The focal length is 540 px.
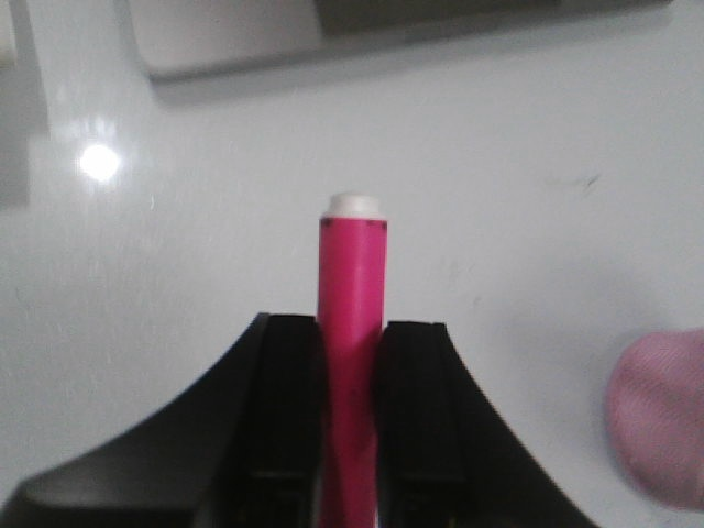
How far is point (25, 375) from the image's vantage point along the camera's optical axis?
0.21 meters

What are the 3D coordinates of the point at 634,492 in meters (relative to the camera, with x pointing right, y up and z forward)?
(0.131, -0.118, 0.254)

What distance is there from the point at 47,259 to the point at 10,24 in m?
0.09

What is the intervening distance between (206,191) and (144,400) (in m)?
0.09

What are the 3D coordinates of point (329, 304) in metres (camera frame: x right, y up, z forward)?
(-0.005, -0.013, 0.109)

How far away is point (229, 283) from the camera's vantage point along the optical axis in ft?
0.78

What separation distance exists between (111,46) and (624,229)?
270 mm

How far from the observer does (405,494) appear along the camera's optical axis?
2.90 inches

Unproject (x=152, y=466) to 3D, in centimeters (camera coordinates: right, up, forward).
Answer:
(-2.5, -2.8, 6.7)

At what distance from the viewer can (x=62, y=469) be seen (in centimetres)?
6.6

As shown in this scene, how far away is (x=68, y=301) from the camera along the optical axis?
0.22 meters

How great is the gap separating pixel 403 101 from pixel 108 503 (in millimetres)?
244

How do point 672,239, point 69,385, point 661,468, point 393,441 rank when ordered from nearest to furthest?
point 393,441, point 69,385, point 661,468, point 672,239

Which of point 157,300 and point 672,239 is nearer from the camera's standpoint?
point 157,300

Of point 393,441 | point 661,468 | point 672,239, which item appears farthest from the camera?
point 672,239

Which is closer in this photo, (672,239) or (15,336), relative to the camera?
(15,336)

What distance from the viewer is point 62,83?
0.24m

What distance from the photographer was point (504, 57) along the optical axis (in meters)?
0.30

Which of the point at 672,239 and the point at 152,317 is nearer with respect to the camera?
the point at 152,317

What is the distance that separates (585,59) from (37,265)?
0.973ft

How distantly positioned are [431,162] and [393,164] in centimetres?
2.0

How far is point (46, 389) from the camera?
0.702ft

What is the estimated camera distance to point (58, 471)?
65mm
